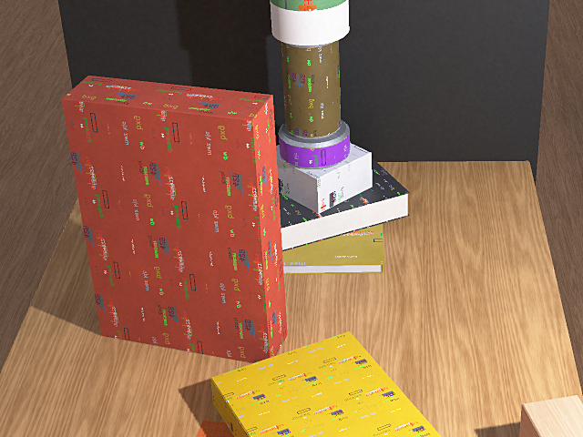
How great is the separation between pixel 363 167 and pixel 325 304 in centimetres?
19.1

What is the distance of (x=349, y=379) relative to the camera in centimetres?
110.3

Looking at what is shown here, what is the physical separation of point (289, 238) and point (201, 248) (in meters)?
0.227

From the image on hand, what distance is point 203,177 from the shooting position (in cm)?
107.9

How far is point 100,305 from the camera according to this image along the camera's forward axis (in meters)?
1.212

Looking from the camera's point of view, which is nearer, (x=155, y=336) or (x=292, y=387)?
(x=292, y=387)

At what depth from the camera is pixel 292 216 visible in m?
1.341

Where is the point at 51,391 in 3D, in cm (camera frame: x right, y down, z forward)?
(-24.6, 17.8, 116.0)

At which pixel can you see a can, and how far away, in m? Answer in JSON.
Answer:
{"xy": [314, 148], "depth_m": 1.316}

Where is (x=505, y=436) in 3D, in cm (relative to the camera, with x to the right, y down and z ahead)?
(20.2, 20.7, 107.4)

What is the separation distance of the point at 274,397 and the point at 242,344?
0.104 metres

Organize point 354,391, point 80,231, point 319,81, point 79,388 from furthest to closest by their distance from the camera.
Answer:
point 80,231 > point 319,81 > point 79,388 > point 354,391

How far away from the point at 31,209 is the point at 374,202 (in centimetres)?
150.9

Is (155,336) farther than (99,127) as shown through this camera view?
Yes

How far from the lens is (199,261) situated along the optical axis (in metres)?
1.136

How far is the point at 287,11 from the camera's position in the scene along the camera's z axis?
4.067 feet

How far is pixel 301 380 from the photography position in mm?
1105

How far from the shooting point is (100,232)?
3.800 feet
